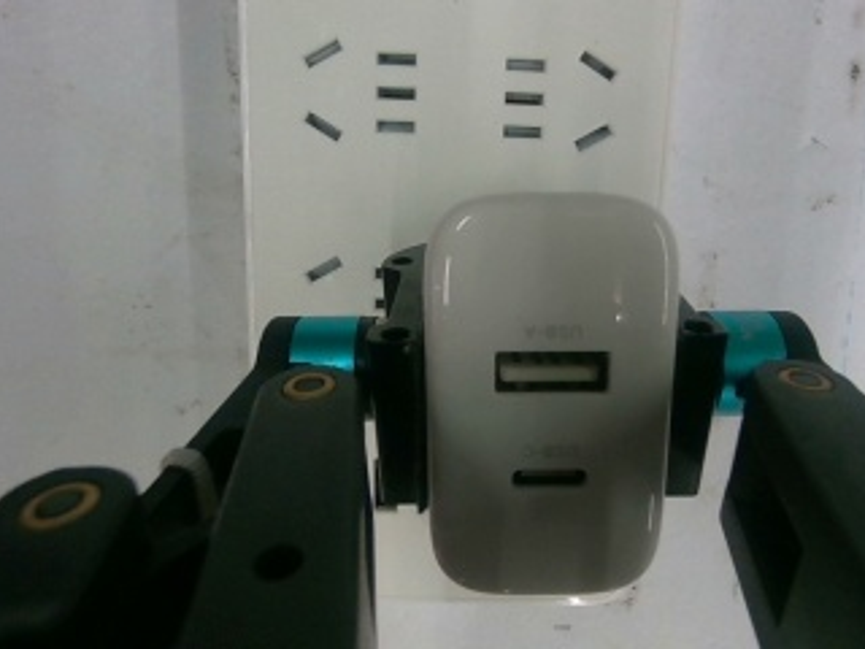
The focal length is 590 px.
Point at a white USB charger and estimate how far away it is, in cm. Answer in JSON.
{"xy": [552, 271], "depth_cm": 8.1}
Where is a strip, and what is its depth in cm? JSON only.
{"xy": [458, 93], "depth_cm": 11.5}
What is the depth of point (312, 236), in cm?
11.9
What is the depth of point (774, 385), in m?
0.077
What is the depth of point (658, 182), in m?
0.118
